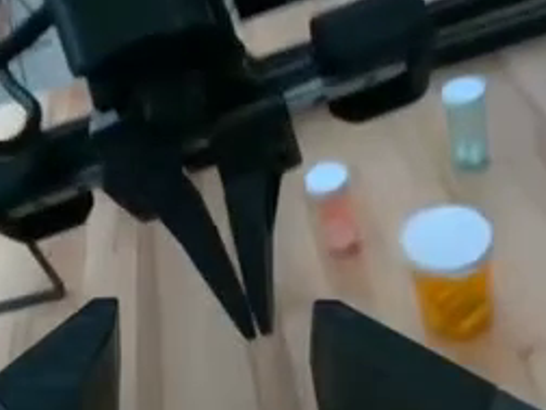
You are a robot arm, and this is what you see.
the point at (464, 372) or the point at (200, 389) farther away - The point at (200, 389).
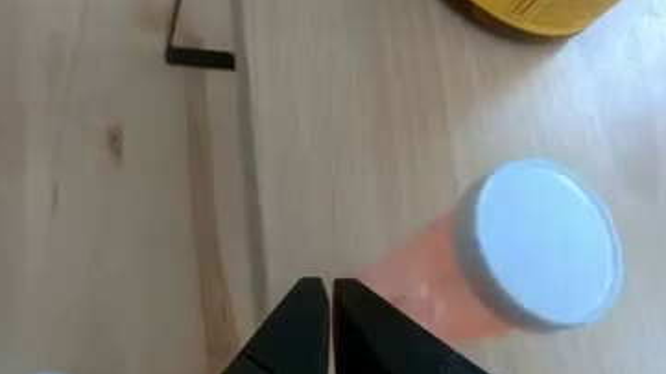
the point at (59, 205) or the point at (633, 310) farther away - The point at (59, 205).
